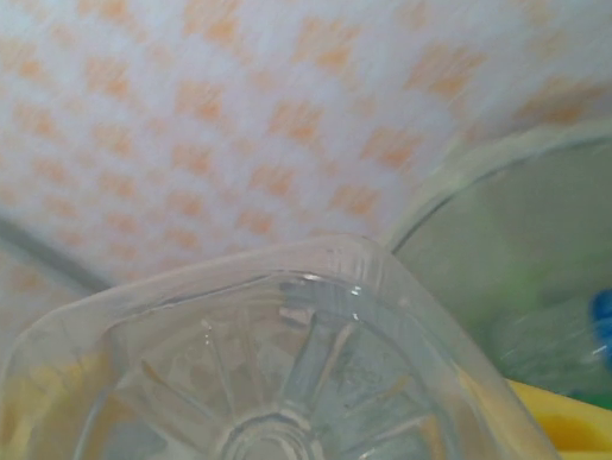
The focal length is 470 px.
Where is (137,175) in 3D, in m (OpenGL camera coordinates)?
(-0.209, 0.068, -0.563)

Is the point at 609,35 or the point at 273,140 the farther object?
the point at 273,140

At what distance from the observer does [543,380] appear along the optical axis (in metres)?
0.332

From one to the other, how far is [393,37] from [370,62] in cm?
2.9

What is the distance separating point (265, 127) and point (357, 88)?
104 mm

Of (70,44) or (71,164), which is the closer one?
(70,44)

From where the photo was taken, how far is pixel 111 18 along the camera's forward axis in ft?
1.242

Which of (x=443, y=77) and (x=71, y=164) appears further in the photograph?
(x=71, y=164)

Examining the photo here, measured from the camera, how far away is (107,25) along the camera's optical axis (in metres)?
0.386

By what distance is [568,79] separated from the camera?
34.8 cm

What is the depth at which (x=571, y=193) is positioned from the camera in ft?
0.943

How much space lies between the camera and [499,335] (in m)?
0.361

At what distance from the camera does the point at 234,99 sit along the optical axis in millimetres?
430

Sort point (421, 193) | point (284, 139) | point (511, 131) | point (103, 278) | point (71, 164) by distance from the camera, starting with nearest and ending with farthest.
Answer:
point (421, 193) < point (511, 131) < point (284, 139) < point (71, 164) < point (103, 278)

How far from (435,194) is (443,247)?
3.7cm

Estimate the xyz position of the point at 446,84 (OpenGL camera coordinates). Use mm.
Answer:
(113, 117, -373)

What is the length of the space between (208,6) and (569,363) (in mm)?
365

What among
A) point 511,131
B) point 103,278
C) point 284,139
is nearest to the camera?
point 511,131

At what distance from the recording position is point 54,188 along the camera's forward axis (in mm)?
631

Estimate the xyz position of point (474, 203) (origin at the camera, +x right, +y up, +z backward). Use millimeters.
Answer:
(104, 16, -292)

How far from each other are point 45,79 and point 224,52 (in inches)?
8.14

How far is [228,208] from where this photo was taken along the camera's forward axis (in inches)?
22.96

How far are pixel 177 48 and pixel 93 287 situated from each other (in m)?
0.597
